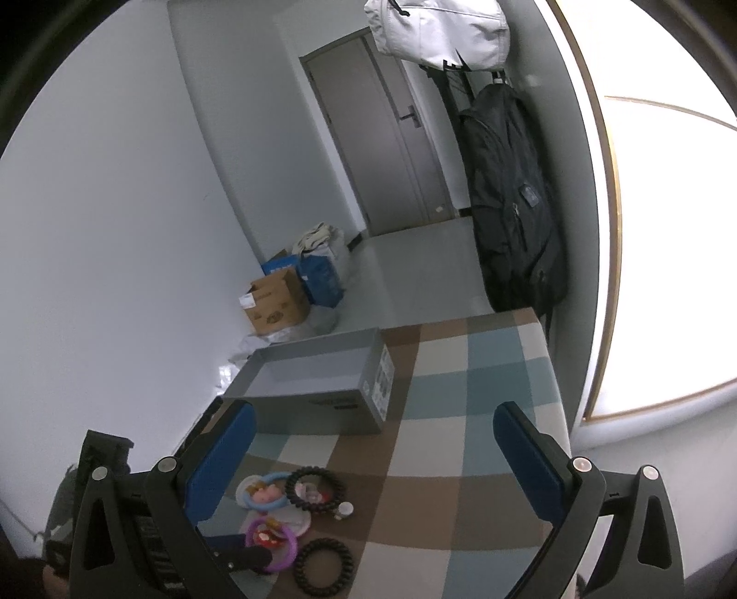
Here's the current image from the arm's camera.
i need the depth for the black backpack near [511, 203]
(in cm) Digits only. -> 38.3
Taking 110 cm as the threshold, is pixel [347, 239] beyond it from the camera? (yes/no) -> Yes.
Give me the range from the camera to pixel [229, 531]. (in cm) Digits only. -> 19.3
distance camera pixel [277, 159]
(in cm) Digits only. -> 161.8
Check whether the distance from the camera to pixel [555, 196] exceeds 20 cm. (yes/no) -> Yes.
